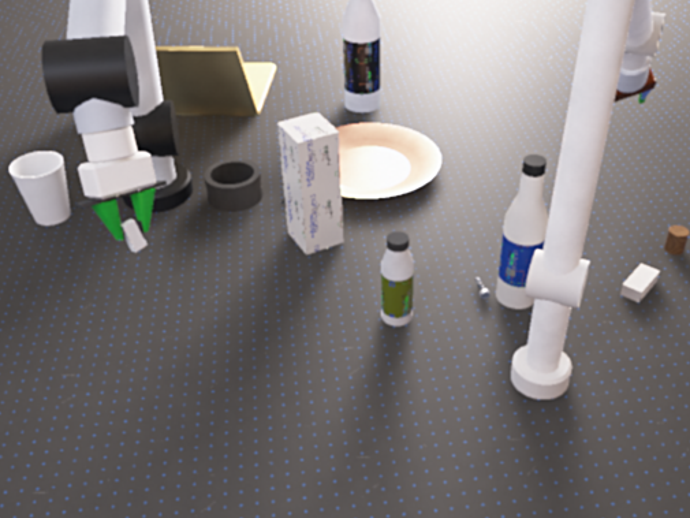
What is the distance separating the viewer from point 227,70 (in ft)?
4.88

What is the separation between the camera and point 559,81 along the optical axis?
1.73m

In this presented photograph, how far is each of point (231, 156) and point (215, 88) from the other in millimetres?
148

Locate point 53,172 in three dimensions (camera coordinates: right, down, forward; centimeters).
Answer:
(-47.3, -14.0, 128.7)

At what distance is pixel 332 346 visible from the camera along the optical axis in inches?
42.70

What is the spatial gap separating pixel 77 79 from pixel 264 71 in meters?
0.82

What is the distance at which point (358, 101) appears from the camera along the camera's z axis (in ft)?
5.33

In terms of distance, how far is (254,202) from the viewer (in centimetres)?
136.8

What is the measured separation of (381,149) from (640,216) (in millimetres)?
490

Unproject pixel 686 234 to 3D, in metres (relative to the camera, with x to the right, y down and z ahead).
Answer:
(0.531, -0.038, 1.204)

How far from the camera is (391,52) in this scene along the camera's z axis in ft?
6.16

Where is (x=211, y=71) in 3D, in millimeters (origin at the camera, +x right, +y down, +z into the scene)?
(-253, -354, 1495)

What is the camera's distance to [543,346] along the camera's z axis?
0.96 metres

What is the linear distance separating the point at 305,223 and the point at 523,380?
42.6 centimetres

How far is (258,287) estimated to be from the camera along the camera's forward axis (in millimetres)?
1192

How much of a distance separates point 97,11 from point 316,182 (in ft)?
1.24

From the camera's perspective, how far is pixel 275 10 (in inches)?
83.48
